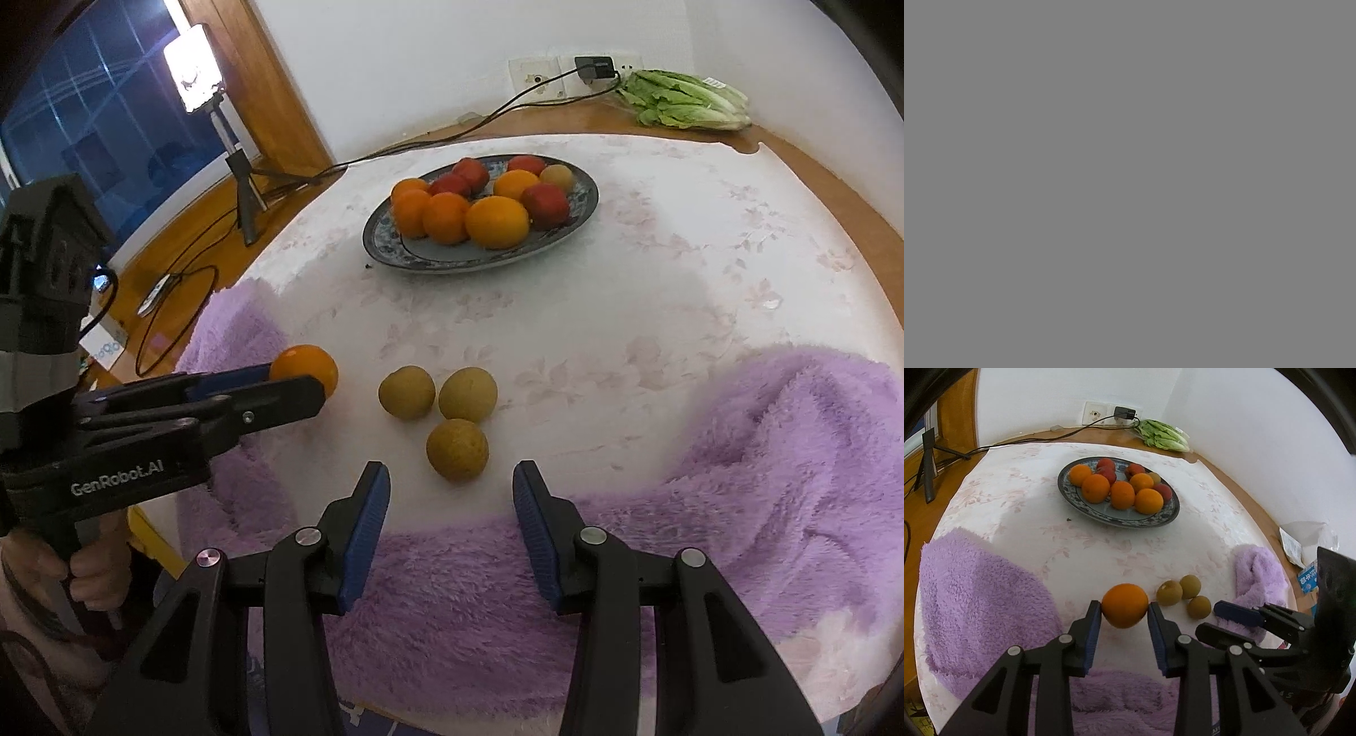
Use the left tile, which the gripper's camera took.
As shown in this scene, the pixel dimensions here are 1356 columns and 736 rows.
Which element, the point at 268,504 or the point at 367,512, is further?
the point at 268,504

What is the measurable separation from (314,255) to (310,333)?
0.365 feet

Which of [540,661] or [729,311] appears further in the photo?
[729,311]

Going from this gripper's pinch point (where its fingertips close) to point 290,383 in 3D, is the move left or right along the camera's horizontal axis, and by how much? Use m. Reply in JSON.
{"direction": "left", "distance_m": 0.066}

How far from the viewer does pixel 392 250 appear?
0.24m

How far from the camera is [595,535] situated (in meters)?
0.07

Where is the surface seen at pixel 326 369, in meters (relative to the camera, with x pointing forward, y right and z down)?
(0.156, -0.059, -0.006)

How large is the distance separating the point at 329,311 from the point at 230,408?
5.45 inches

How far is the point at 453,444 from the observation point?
12.8cm

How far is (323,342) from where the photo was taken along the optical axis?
0.21m

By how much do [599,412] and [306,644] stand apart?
0.13m

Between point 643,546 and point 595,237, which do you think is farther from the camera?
point 595,237

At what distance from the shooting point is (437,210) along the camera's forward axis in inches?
8.03

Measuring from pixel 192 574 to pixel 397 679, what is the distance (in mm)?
66

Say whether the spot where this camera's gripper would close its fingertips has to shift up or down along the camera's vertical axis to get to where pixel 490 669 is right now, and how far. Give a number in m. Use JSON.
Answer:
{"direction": "down", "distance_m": 0.043}

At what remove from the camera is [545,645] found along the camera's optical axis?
0.238ft

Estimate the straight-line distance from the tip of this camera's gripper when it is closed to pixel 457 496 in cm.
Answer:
1.2

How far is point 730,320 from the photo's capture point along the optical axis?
140 millimetres

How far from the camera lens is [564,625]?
76mm

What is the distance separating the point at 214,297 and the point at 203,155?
1.799 feet

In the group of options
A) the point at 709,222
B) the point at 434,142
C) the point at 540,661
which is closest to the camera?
the point at 540,661

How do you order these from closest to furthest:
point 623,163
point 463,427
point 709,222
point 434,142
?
point 463,427 < point 709,222 < point 623,163 < point 434,142

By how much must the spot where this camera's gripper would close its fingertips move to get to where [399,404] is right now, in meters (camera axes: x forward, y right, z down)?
(0.020, -0.024, -0.026)

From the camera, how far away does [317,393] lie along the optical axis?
0.459ft

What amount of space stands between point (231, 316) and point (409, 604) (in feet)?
0.80

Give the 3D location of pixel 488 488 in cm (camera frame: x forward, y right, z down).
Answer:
(13.5, 1.5, 4.3)

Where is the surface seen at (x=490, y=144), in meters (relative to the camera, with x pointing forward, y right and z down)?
(0.358, 0.047, -0.292)
